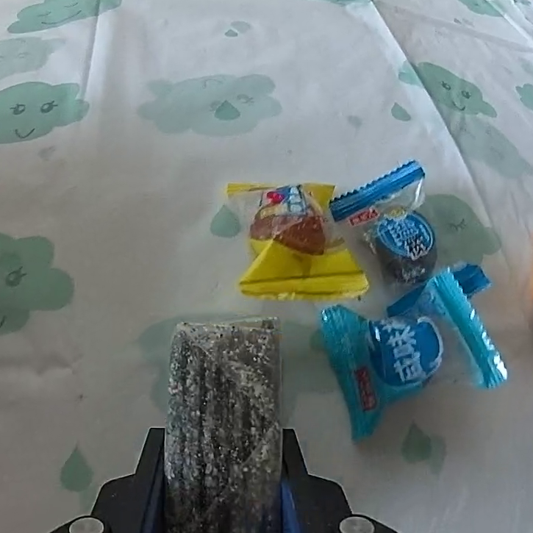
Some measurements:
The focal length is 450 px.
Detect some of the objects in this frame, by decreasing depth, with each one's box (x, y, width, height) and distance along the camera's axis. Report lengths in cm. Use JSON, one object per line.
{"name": "white and blue packet", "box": [329, 160, 108, 131], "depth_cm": 15.8}
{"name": "yellow wrapped candy", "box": [226, 183, 143, 117], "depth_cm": 13.9}
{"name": "white and blue packet", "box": [321, 267, 186, 173], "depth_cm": 13.1}

